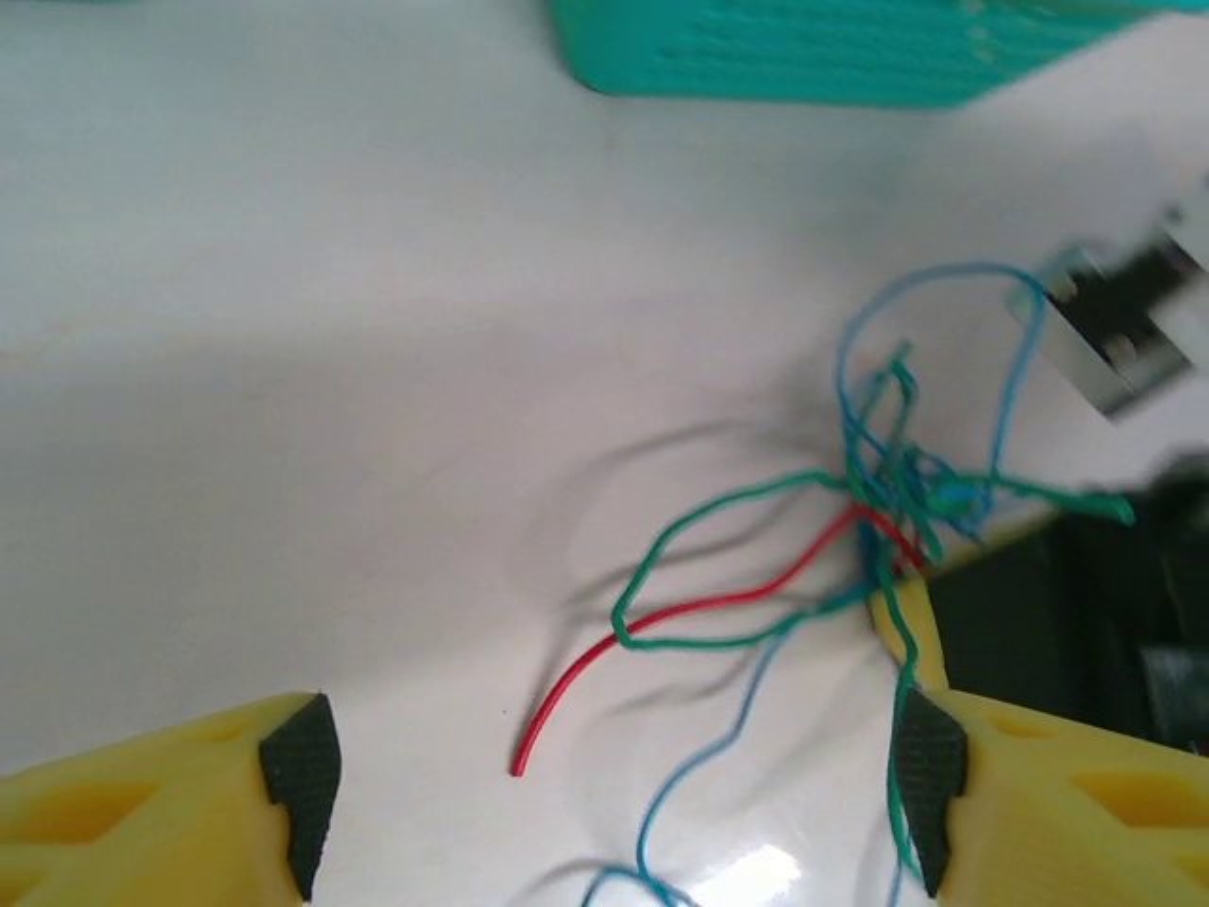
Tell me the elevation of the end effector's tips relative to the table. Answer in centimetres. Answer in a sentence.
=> The fingertips are 10 centimetres off the table.
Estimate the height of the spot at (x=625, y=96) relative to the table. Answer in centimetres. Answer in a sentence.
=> The spot at (x=625, y=96) is 0 centimetres above the table.
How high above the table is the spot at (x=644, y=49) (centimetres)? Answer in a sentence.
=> Relative to the table, the height of the spot at (x=644, y=49) is 3 centimetres.
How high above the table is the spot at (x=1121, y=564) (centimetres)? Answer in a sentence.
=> The spot at (x=1121, y=564) is 8 centimetres above the table.
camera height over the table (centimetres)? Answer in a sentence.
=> The lens's height over the table is 19 centimetres.
